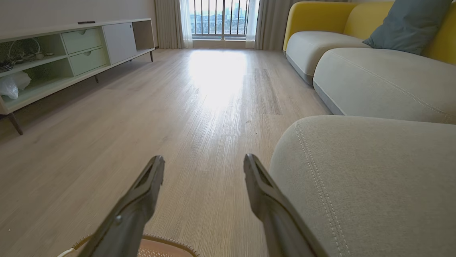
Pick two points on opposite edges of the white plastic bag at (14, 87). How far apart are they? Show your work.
True span ≈ 12.7 cm
Endpoints: (10, 74), (17, 96)
Apparent span = √((17 − 10)² + (96 − 74)²) = 23 px
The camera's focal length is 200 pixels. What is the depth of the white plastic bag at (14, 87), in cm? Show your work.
Depth = focal length × true span ÷ apparent span = 200 × 12.7 ÷ 23 = 110.4 cm
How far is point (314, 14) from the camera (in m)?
2.311
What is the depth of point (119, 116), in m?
1.273
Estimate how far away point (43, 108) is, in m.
1.408
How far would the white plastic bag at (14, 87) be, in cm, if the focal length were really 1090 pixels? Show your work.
Depth = focal length × true span ÷ apparent span = 1090 × 12.7 ÷ 23 = 601.9 cm
